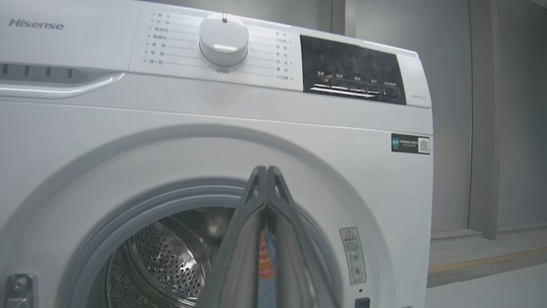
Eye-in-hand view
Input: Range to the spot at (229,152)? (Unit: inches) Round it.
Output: Close to 10 in.
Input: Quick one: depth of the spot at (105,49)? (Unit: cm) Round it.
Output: I'd say 22 cm.
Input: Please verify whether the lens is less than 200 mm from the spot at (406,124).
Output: No.
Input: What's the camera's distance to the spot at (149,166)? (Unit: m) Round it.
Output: The spot at (149,166) sits about 0.23 m away.
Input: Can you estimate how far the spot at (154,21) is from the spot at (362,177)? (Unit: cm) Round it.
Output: Looks like 31 cm.
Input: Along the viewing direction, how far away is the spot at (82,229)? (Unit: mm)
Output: Approximately 216 mm.
